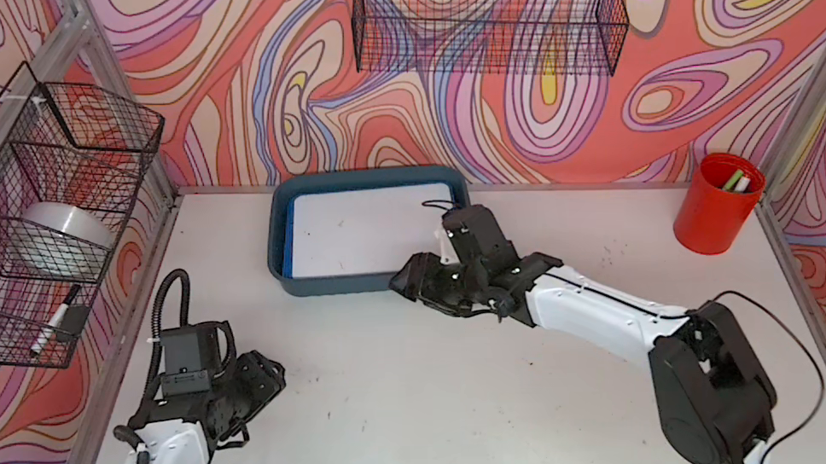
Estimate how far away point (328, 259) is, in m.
1.07
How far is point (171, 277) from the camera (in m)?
0.70
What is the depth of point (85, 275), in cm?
76.3
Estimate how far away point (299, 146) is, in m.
1.19
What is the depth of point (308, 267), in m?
1.05
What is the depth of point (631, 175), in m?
1.25
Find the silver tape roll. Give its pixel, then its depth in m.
(75, 235), 0.711 m
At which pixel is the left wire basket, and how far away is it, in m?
(12, 244), 0.716 m
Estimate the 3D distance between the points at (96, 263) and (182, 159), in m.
0.51
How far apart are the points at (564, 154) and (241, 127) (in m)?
0.61
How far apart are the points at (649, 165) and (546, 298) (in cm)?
67.4
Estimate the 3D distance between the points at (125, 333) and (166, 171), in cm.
32.7
